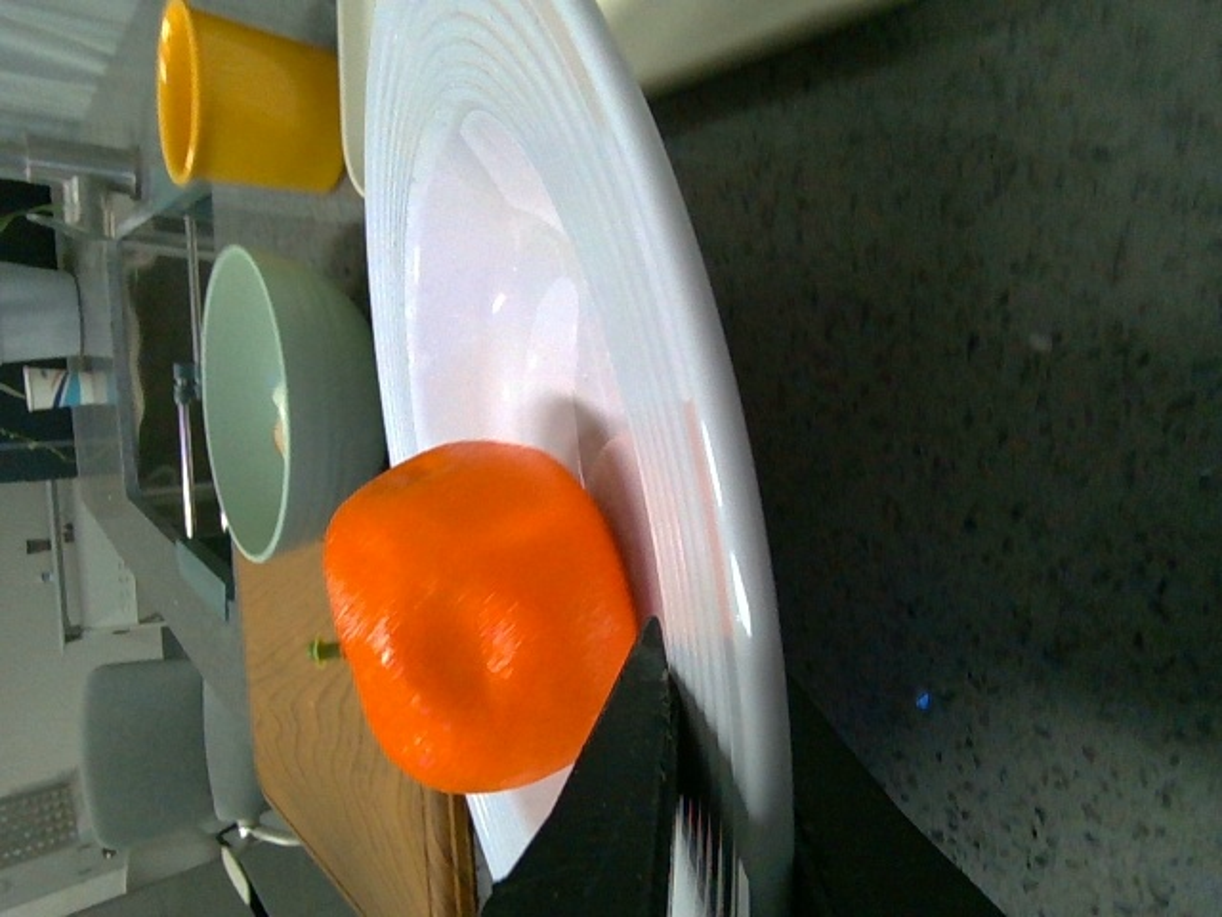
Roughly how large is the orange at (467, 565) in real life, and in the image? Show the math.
True span ≈ 6.7 cm
Opposite edges: (429, 452), (540, 775)
Span in pixels = sqrt((540 - 429)^2 + (775 - 452)^2) = 342 px
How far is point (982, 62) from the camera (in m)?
0.13
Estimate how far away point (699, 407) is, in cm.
6.1
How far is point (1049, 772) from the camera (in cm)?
13.4
